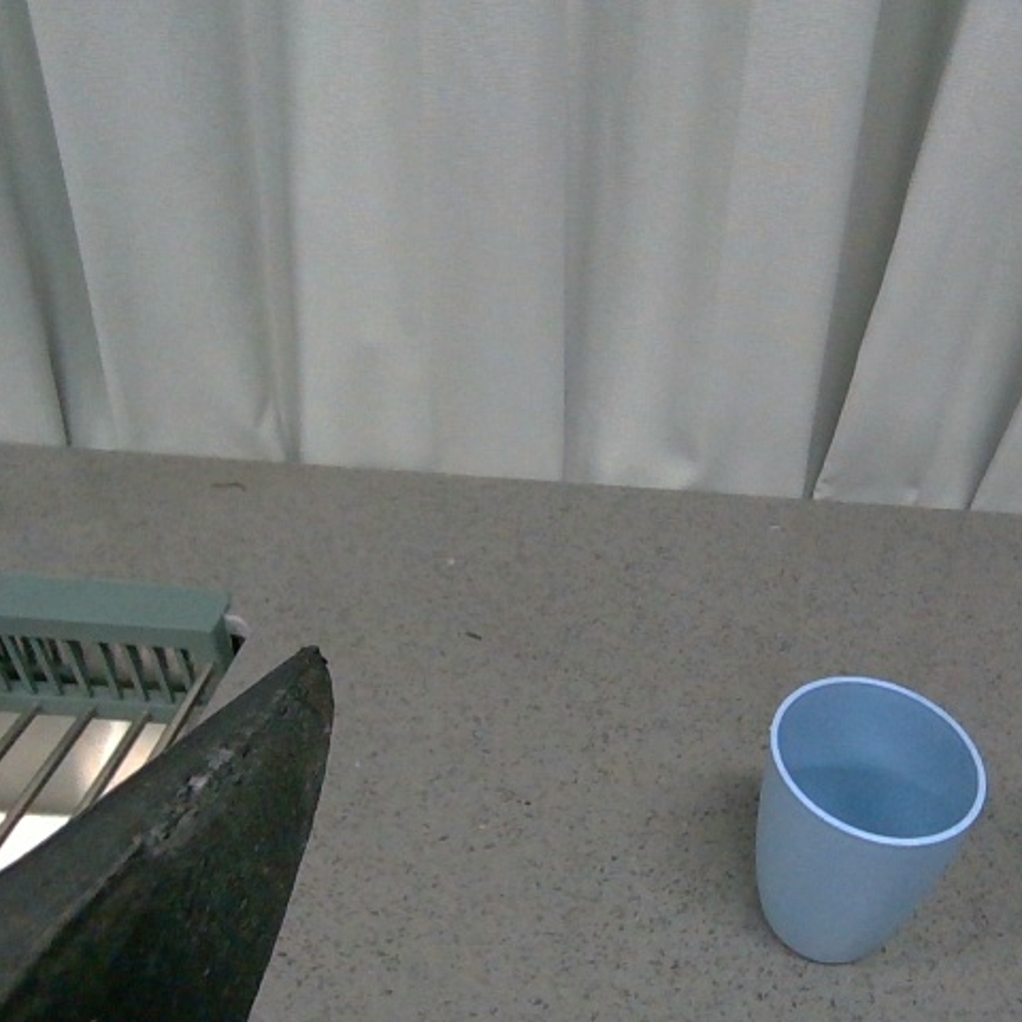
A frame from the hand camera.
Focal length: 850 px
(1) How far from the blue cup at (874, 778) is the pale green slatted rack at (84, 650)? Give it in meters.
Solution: It's about 0.430 m.
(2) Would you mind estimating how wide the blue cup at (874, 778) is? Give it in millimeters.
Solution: 72 mm, roughly.
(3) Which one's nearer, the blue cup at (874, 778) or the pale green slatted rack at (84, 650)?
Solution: The closer one is the blue cup.
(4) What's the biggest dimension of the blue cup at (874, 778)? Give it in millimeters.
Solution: That's around 113 mm.
